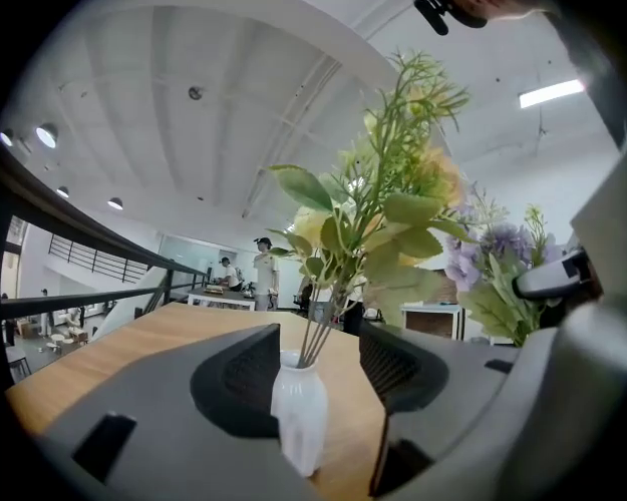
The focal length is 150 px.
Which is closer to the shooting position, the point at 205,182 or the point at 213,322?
the point at 213,322

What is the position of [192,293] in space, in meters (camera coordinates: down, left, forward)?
(0.488, 1.402, 1.446)

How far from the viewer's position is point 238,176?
3577mm

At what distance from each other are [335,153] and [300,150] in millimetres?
699

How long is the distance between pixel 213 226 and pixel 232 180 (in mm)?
2282

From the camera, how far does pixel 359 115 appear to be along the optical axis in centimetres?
184.9

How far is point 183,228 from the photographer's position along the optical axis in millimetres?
4529

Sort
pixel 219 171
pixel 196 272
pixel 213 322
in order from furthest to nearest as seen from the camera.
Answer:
pixel 219 171 → pixel 196 272 → pixel 213 322

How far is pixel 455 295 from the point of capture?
2.082m

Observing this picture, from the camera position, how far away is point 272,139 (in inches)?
93.32

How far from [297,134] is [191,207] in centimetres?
492.4

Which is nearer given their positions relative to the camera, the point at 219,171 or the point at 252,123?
the point at 252,123

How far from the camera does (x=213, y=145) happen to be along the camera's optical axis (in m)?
2.583

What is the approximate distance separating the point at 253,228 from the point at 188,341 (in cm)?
592.5

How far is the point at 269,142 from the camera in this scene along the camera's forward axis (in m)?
2.427

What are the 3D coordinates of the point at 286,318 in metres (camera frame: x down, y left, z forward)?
(0.425, 0.171, 0.893)

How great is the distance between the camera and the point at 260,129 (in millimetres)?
2296
